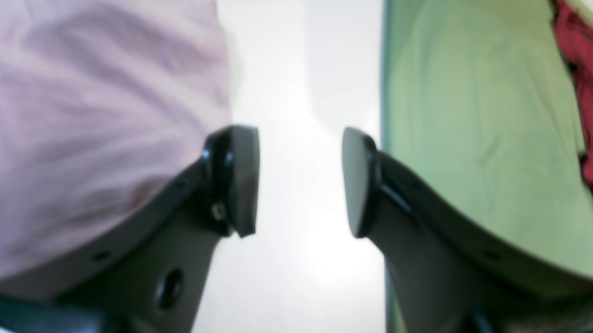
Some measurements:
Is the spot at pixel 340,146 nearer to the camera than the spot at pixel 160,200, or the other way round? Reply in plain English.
The nearer to the camera, of the spot at pixel 160,200 and the spot at pixel 340,146, is the spot at pixel 160,200.
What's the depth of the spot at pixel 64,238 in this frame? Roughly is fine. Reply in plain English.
The scene depth at the spot at pixel 64,238 is 18 centimeters.
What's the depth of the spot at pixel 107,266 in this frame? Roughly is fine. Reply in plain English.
The spot at pixel 107,266 appears at a camera distance of 5 centimeters.
